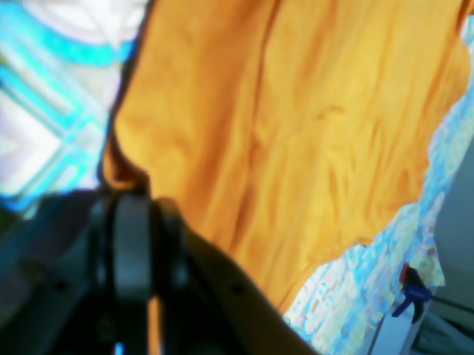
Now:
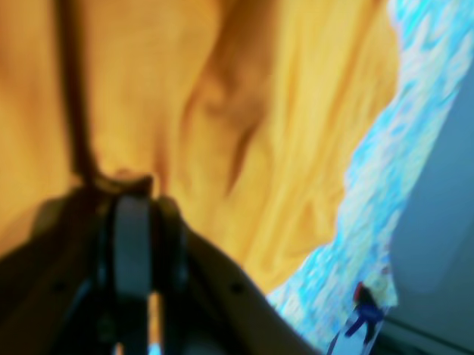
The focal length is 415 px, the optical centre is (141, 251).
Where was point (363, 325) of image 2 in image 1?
[410, 305]
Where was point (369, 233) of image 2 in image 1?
[415, 216]
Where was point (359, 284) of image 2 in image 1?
[405, 265]
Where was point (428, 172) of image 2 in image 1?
[472, 154]
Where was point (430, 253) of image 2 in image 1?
out of view
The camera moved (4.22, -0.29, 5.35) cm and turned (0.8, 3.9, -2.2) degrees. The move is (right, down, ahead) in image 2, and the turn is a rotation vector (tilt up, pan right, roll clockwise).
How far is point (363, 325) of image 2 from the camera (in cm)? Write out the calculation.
Match in image 1: (410, 305)
Lens distortion: small
Corrected for the turn = (410, 305) rotated by (-0.8, -3.9, 2.2) degrees = (370, 318)
Disparity in x = 370 - 363 = 7 px, too small to triangulate
Depth by eye: about 71.4 cm
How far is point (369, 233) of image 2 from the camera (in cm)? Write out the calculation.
Match in image 1: (415, 216)
Lens distortion: small
Corrected for the turn = (415, 216) rotated by (-0.8, -3.9, 2.2) degrees = (377, 233)
Disparity in x = 377 - 369 = 8 px, too small to triangulate
Depth by eye: about 54.3 cm
